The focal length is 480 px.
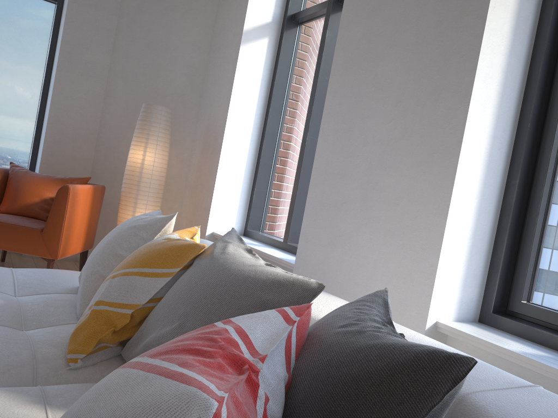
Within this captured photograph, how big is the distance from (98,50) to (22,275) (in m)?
3.06

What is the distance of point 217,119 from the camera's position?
4.07 metres

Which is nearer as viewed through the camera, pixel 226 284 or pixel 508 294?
pixel 226 284

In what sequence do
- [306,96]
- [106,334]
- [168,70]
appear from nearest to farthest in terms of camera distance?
[106,334], [306,96], [168,70]

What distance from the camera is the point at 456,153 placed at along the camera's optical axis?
1980mm

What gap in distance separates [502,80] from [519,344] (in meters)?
1.08

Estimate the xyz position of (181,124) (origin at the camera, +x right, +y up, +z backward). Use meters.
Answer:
(-0.90, 0.78, -4.48)

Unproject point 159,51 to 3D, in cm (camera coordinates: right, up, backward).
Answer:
(-112, 148, -454)

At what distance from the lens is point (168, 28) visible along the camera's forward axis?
453cm

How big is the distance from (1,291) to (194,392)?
1.84 m

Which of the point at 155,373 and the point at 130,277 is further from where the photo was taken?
the point at 130,277

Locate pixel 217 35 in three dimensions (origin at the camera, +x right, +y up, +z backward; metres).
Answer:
(-0.55, 1.55, -4.32)

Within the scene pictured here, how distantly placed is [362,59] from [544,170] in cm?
106

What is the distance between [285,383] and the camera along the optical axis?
0.70 meters

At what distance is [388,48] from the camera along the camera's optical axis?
2.41 meters

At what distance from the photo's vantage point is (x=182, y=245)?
144 centimetres

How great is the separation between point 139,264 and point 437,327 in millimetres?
1263

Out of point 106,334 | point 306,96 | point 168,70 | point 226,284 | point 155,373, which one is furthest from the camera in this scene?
point 168,70

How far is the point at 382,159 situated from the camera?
2.33 meters

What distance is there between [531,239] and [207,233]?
98.0 inches

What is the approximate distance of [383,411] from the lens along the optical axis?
60cm

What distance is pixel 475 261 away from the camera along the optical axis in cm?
210

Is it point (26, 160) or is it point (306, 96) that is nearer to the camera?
point (306, 96)
